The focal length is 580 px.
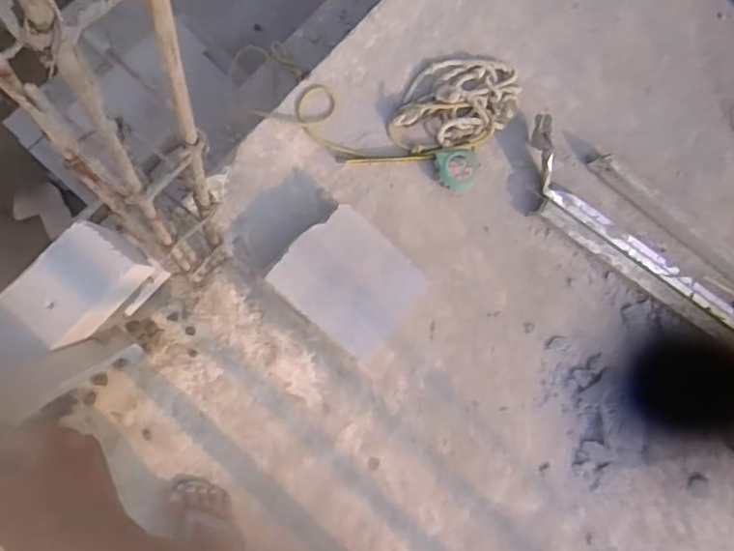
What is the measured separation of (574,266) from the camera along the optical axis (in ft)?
3.868

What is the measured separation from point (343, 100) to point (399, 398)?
577 mm

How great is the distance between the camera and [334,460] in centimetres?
107.3

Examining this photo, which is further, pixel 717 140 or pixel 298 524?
pixel 717 140

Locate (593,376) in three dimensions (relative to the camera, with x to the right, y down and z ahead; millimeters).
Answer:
(452, 201, 1158)

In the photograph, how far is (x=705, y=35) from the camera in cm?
129.5

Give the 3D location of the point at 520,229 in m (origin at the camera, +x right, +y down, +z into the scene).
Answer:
(0.308, -0.092, 1.169)

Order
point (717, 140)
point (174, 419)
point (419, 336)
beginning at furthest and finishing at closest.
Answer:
point (717, 140) → point (419, 336) → point (174, 419)

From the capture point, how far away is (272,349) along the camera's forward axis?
3.481 feet

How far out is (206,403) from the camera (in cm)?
103.1

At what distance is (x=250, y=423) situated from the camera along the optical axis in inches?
40.98

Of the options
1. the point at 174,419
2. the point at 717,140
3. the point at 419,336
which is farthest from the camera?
the point at 717,140

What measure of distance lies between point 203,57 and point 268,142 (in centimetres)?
158.9

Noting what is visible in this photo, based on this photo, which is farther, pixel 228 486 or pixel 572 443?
pixel 572 443

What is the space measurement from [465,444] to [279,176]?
2.040ft

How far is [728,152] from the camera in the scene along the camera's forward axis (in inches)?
51.82

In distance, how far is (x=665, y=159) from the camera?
1264 millimetres

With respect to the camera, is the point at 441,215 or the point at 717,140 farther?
the point at 717,140

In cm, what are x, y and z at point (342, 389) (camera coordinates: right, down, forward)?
(-4.5, 21.0, 107.2)

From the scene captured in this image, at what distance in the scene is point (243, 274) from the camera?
1.045 metres

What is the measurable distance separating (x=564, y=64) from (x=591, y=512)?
0.919 meters

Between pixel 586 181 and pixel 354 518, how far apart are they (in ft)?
2.667

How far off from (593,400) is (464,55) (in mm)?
731
